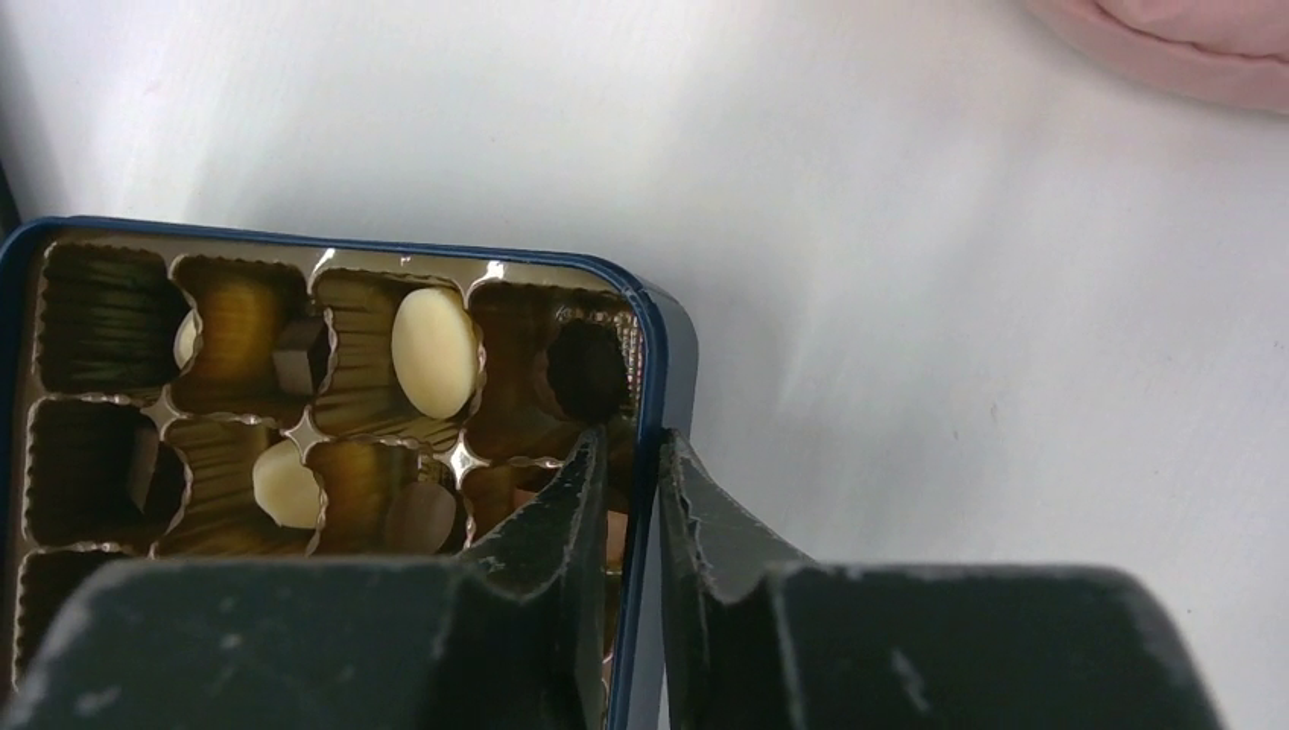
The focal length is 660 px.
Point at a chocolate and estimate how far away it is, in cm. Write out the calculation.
Position in the image: (301, 350)
Endpoints: (300, 318), (300, 394)
Apparent size = 394 - 318 = 76 px
Physical size ≈ 2.1 cm
Distance from the camera = focal length × physical size / apparent size = 660 × 2.1 / 76 = 18.2 cm
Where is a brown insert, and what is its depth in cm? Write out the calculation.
Position in the image: (114, 312)
Endpoints: (107, 391), (118, 250)
Apparent size = √((118 - 107)² + (391 - 250)²) = 141 px
Physical size ≈ 3.7 cm
Distance from the camera = focal length × physical size / apparent size = 660 × 3.7 / 141 = 17.3 cm
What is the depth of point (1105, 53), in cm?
14.5
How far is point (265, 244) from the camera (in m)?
0.158
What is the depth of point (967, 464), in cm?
17.8
